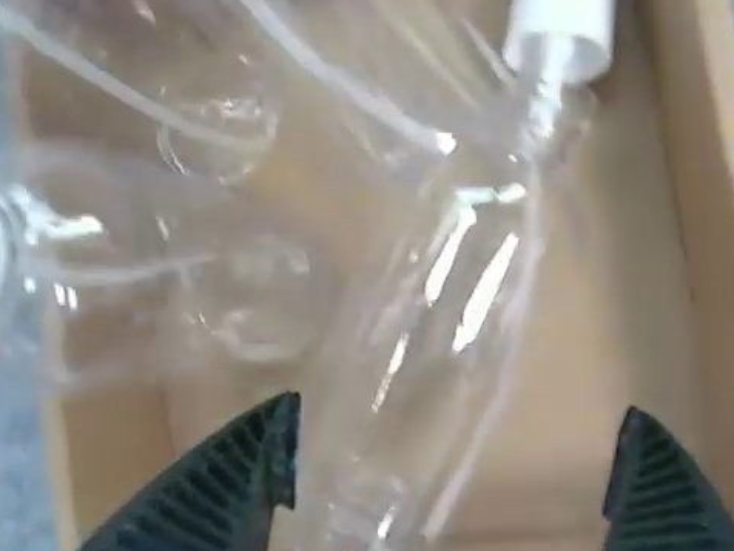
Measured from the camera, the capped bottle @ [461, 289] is 17.7 cm away.
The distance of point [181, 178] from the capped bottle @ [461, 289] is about 8.8 cm.
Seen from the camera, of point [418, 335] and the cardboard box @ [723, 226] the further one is point [418, 335].
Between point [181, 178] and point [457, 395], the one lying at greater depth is point [181, 178].
